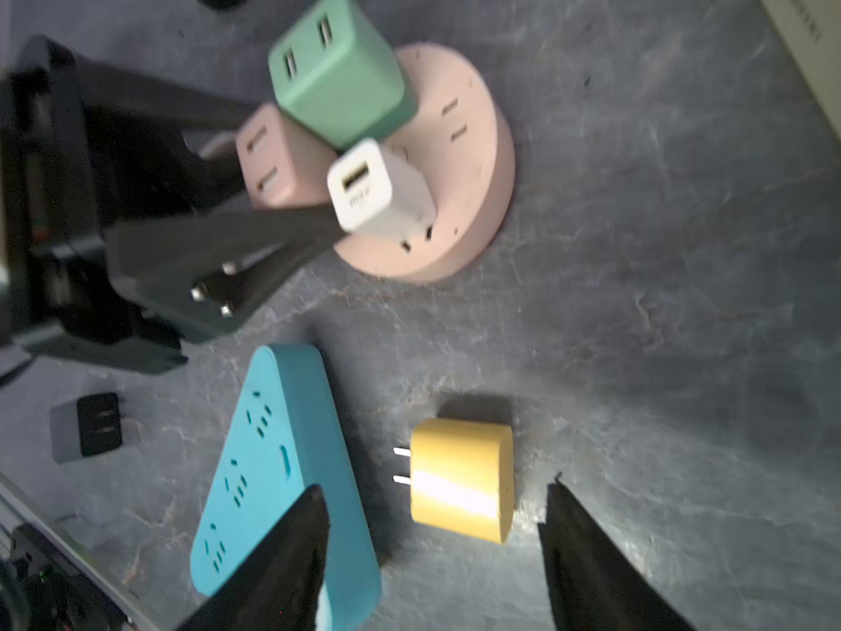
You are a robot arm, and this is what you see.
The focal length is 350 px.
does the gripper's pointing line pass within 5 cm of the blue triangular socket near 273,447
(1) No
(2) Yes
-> 1
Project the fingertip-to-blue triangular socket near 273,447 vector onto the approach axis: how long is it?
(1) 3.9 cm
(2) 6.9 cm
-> 2
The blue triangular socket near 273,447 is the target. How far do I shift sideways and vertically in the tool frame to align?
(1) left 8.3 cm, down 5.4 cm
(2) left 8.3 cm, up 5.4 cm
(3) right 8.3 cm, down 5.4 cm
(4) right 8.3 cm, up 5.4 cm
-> 1
